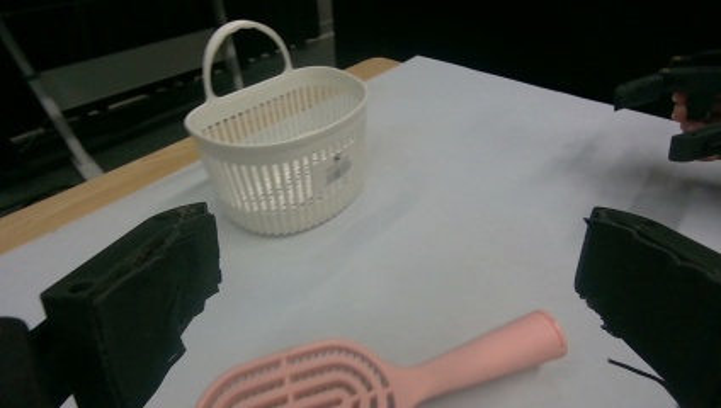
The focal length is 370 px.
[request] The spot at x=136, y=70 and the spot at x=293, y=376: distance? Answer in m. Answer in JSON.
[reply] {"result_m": 1.749}
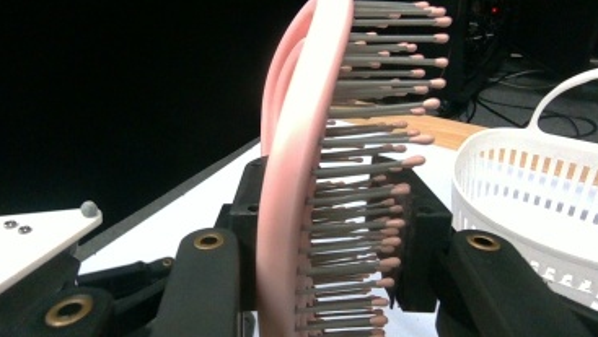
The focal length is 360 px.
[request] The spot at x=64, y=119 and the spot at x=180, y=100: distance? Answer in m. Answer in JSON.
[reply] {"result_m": 0.376}
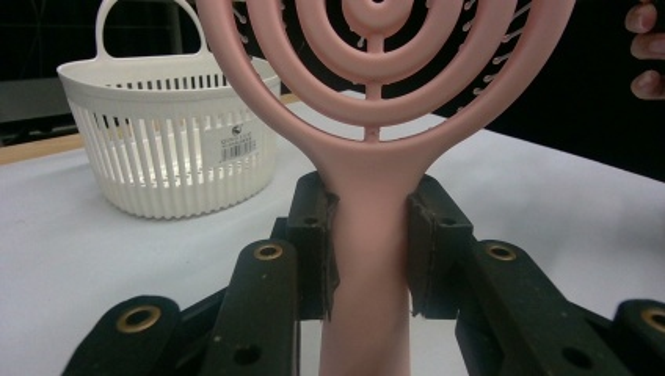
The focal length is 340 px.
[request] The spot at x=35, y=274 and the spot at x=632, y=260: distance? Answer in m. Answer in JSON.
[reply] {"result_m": 0.429}
